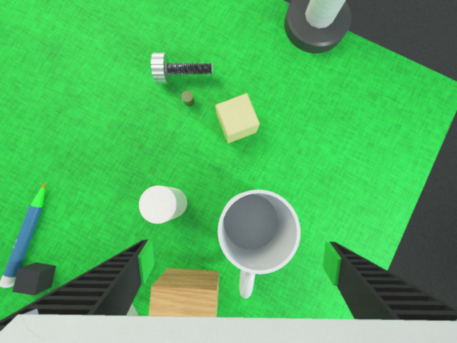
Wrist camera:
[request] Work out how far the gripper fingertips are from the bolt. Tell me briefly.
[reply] roughly 26.9 cm
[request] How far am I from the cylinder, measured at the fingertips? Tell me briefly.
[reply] The gap is 13.8 cm.
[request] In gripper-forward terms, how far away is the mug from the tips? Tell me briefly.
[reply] That'd be 15.7 cm.
